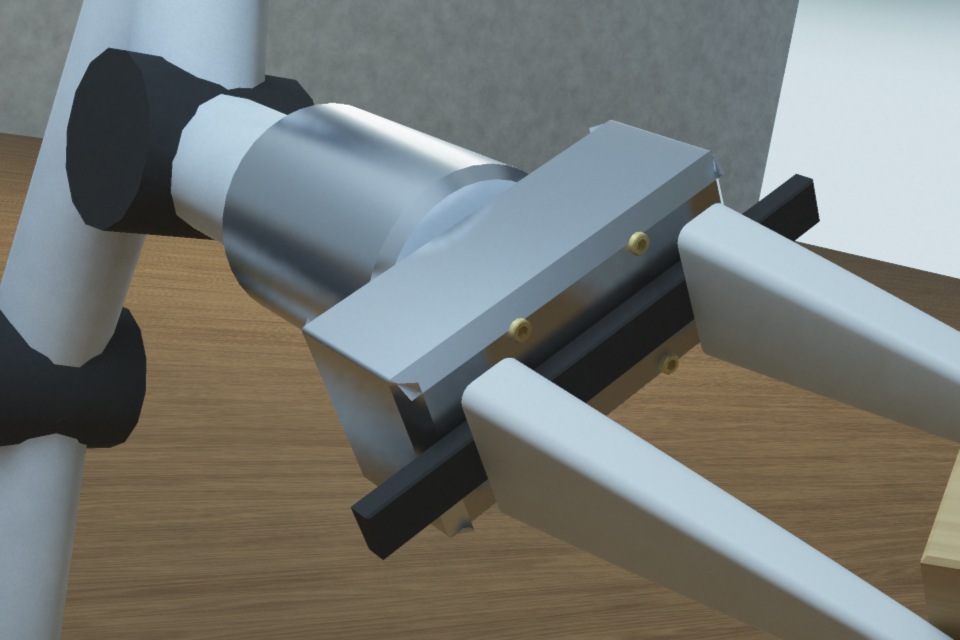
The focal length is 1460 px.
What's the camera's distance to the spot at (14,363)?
48.8 cm
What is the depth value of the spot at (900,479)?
149.7 cm
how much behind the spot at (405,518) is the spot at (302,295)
6.5 cm
